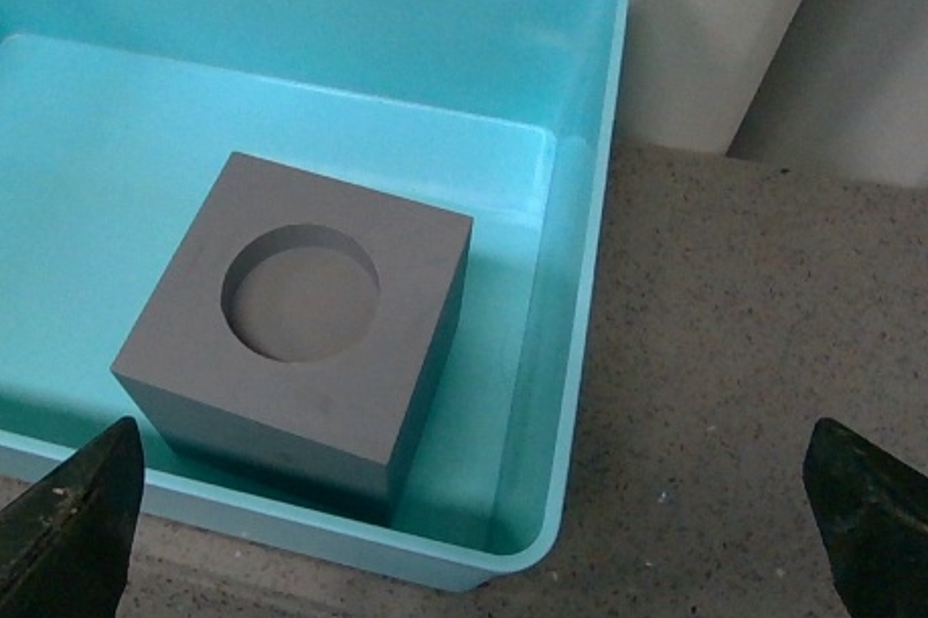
Q: Which side of the fingers is the box at <11, 71> on, and how far over (cm)? Format: JSON Positive means right.
A: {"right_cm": -20.8}
Q: Tool tip moves 10 centimeters along its heading. Still short of the box at <11, 71> afterwards? Format: JSON
A: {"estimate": true}
